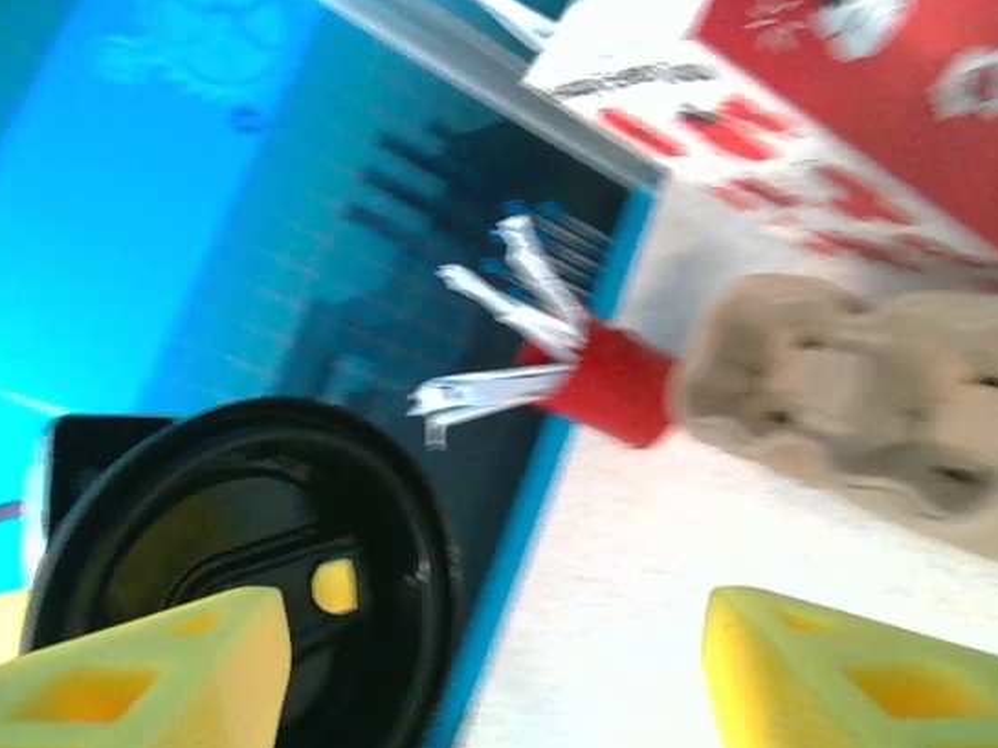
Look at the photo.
- Say the depth of the pulp cup carrier @ (885, 385). I need it in centimetres.
= 34.6
- How far forward, along the gripper's axis, is the lid @ (243, 569) from the tips of the jaws (centimetres)?
= 4.7
- how much to nudge the hand left or right for the pulp cup carrier @ (885, 385)
I need it in centimetres.
= right: 19.2
- Which way, and how far, should the hand shift sideways to be centered on the lid @ (243, 569) (centimetres)?
= left: 5.2
